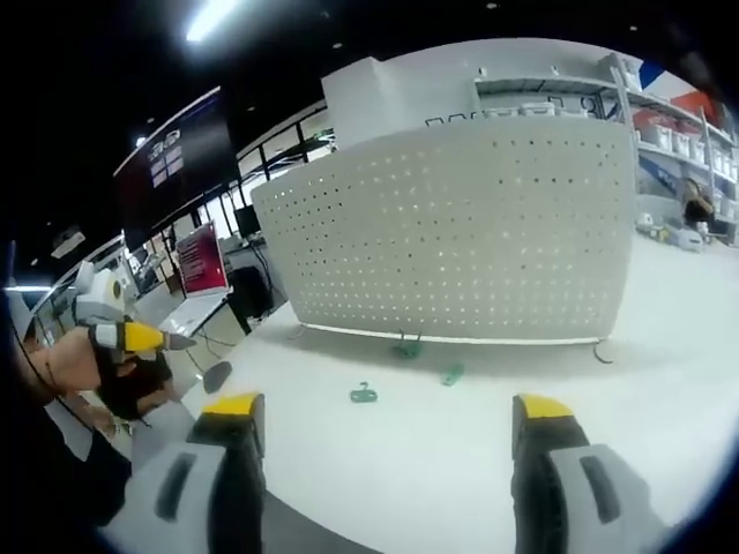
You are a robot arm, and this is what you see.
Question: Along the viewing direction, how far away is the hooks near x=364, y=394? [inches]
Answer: About 14.4 in.

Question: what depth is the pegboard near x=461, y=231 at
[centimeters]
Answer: That's 33.9 cm.

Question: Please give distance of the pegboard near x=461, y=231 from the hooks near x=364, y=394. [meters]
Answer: Straight line: 0.293 m.

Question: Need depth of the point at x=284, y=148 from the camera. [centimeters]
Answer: Close to 370.5 cm.

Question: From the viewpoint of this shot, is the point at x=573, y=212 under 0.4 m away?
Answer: Yep

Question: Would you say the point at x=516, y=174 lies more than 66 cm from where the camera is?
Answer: Nope

